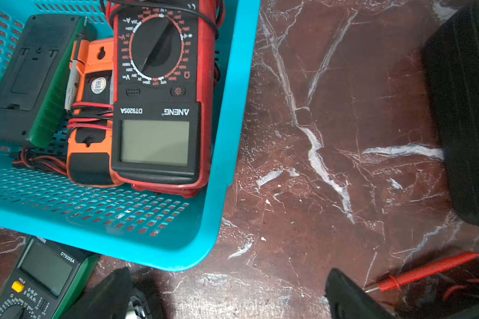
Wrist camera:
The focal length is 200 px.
Query: If the dark multimeter located at (164, 39) switched sides relative to the gripper, would it end up on the camera's left?
Result: no
Query: To swap the dark multimeter located at (164, 39) and the orange multimeter located at (90, 171), which way should someone at the camera slide the orange multimeter located at (90, 171), left or right?
Result: right
